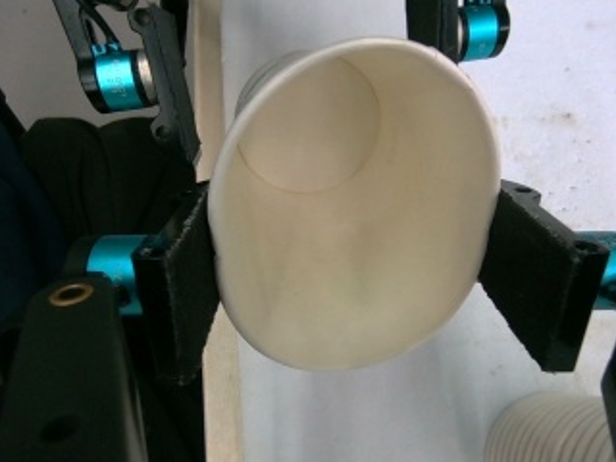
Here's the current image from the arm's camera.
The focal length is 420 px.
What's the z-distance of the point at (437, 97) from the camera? I'd estimate 9.1 cm.
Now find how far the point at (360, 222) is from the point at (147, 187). ~24.9 cm
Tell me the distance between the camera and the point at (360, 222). I'd estimate 12.8 cm.
